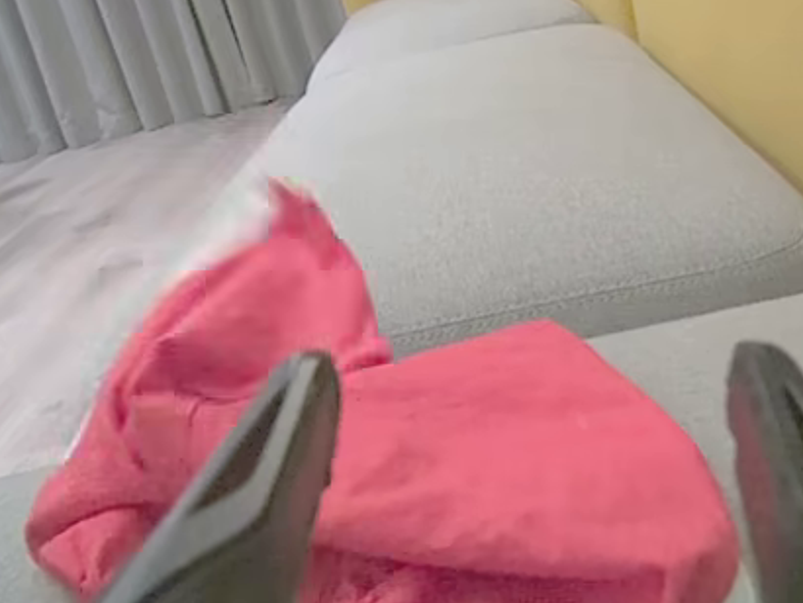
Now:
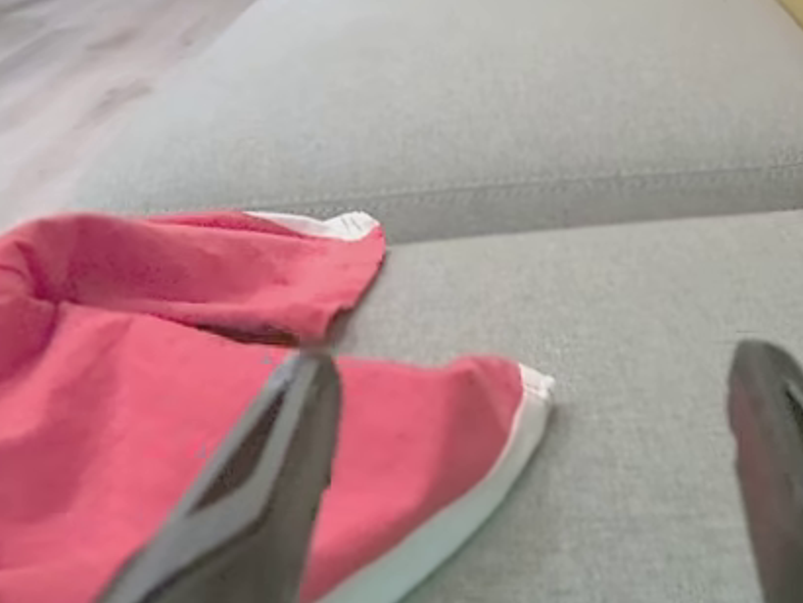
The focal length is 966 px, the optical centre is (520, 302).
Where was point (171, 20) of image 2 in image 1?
[153, 191]
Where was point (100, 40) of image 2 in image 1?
[87, 218]
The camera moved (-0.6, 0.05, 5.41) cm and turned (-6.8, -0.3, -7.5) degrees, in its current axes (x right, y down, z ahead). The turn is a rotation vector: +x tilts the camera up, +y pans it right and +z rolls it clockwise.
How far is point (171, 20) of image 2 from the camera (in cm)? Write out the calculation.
Match in image 1: (153, 191)
Lens distortion: small
Corrected for the turn = (153, 191) rotated by (6.8, 0.3, 7.5) degrees = (176, 25)
Disparity in x = 176 - 171 = 5 px, too small to triangulate
Estimated depth ≈ 250.5 cm
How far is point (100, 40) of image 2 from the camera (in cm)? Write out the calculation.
Match in image 1: (87, 218)
Lens distortion: small
Corrected for the turn = (87, 218) rotated by (6.8, 0.3, 7.5) degrees = (106, 44)
Disparity in x = 106 - 100 = 6 px, too small to triangulate
Estimated depth ≈ 241.7 cm
